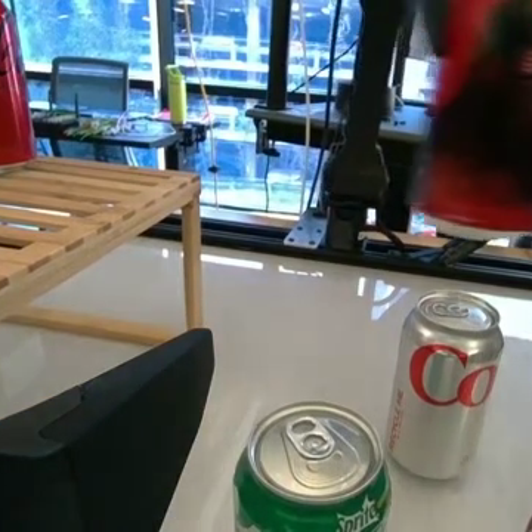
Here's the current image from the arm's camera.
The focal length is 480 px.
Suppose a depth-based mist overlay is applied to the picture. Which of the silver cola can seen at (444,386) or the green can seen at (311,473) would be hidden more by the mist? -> The silver cola can
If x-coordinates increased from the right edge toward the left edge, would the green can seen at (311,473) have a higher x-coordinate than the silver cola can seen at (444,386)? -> Yes
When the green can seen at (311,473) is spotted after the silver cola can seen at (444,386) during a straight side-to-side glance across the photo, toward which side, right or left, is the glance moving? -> Left
